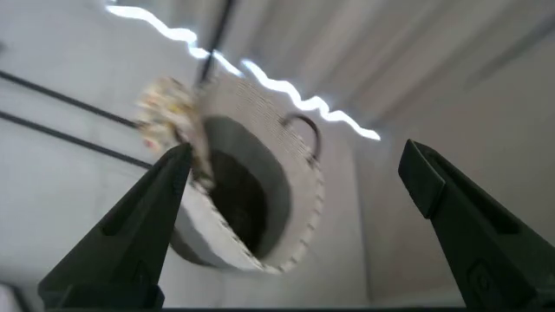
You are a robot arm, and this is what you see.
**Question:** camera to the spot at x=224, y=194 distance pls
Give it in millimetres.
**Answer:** about 1056 millimetres

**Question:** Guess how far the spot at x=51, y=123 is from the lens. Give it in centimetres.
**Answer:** about 91.7 centimetres

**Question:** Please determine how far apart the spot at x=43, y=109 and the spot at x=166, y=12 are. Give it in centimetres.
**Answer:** about 59.8 centimetres

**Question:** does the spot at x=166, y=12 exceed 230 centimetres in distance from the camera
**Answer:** no

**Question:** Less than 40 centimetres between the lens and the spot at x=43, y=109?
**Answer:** no

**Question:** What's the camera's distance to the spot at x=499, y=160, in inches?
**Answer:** about 37.6 inches

